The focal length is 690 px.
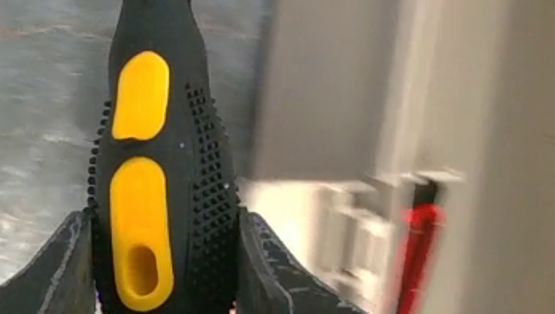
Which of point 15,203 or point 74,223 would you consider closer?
point 74,223

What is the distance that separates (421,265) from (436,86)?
0.100 meters

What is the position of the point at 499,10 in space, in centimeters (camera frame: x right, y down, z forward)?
(12.7, -8.6, 42.3)

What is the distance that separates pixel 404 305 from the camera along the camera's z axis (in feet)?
1.313

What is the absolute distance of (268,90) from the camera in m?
0.332

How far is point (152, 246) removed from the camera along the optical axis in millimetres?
127

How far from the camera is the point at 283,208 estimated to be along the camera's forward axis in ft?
0.787

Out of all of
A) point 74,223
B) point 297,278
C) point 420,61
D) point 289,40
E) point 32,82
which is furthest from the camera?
point 289,40

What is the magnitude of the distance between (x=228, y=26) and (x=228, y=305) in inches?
8.37

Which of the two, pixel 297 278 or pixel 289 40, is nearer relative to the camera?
pixel 297 278

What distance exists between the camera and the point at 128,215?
0.128 meters

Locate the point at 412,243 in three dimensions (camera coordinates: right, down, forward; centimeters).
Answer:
(7.2, 4.7, 39.3)

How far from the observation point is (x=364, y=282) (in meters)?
0.253

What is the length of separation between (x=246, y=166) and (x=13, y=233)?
0.386ft

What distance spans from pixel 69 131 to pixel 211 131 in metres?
0.165

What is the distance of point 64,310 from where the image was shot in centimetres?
9.0

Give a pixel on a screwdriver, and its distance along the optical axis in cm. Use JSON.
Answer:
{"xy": [157, 155], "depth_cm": 13.2}

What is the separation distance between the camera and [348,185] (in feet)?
0.828
